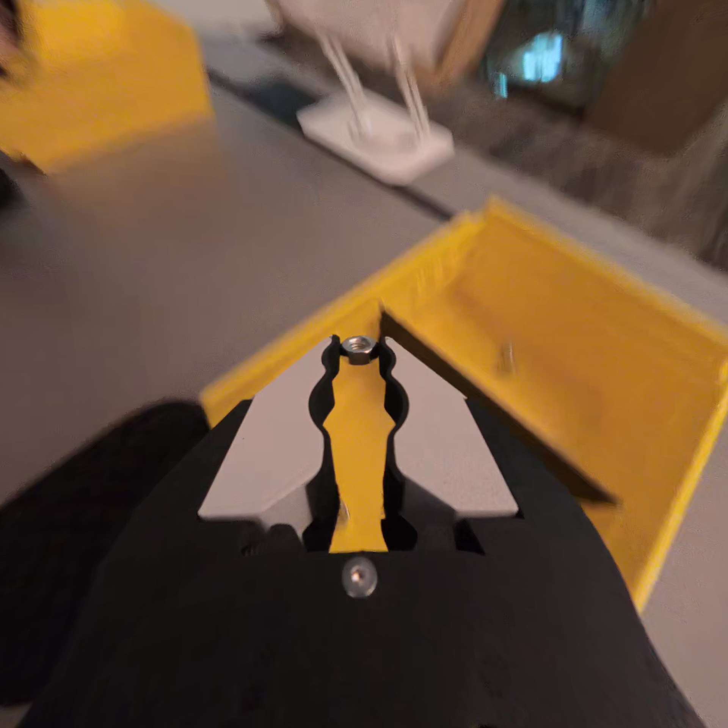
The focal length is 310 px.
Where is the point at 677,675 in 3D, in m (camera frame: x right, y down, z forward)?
(0.206, 0.205, 0.201)

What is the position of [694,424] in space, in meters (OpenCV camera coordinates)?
(0.200, 0.036, 0.184)

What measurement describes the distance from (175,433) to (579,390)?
36.2 cm

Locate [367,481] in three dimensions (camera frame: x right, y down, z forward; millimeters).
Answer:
(3, 94, 244)

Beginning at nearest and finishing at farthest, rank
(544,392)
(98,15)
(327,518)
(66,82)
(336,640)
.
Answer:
1. (336,640)
2. (327,518)
3. (544,392)
4. (66,82)
5. (98,15)

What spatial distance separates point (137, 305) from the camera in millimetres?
317

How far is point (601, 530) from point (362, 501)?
0.493ft

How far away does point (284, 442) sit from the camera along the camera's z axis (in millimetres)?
80

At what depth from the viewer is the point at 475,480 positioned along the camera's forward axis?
7.0cm

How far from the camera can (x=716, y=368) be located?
20.9 cm

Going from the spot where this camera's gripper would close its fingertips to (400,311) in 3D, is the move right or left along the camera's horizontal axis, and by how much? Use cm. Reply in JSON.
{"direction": "right", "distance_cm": 3.3}

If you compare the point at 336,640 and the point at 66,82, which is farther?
the point at 66,82

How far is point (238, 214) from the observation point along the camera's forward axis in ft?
1.29

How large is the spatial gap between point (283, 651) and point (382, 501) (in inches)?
8.19

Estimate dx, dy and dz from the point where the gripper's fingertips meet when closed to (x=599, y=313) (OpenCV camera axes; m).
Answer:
(0.198, -0.029, 0.102)

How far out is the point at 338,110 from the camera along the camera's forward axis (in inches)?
21.08

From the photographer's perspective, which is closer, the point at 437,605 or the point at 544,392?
the point at 437,605

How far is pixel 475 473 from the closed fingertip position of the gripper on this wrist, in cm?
9.5

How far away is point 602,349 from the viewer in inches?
10.63

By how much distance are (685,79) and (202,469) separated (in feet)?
9.30

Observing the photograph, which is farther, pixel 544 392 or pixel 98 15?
pixel 98 15

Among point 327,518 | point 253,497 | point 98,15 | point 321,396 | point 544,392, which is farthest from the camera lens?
point 98,15

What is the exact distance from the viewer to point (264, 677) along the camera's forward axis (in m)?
0.04

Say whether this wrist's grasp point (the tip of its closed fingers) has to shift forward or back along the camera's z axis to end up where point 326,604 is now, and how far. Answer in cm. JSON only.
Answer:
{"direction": "back", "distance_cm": 10.6}

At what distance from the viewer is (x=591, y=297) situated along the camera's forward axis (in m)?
0.25

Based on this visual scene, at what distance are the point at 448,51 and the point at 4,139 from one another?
52.2 centimetres

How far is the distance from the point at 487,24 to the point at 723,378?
14.16 inches
